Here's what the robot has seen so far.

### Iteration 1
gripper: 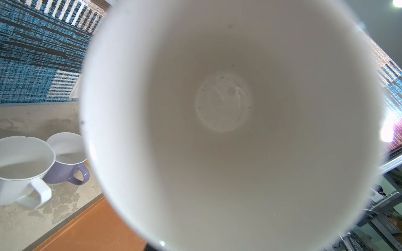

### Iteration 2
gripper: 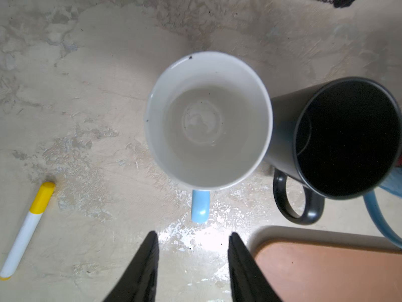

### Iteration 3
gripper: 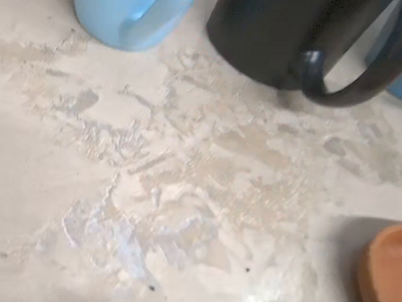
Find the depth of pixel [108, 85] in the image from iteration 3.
206 millimetres
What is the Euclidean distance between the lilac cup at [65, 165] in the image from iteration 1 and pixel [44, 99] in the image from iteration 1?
313 millimetres
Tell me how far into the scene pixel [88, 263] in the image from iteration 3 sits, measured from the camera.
141 millimetres
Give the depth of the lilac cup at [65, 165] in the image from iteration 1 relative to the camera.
306 millimetres
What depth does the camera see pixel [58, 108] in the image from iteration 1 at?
471 millimetres
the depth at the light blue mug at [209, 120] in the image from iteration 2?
203 millimetres
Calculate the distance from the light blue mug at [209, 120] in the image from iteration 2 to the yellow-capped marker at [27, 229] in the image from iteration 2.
262 millimetres
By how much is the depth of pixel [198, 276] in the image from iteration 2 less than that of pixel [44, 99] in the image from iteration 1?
222 millimetres
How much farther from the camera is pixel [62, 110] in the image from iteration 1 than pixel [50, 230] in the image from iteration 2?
248 millimetres
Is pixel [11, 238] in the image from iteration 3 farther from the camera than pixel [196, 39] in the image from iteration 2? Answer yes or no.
no
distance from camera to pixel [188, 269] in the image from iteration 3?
160 millimetres
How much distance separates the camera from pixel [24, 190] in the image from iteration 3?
146 millimetres
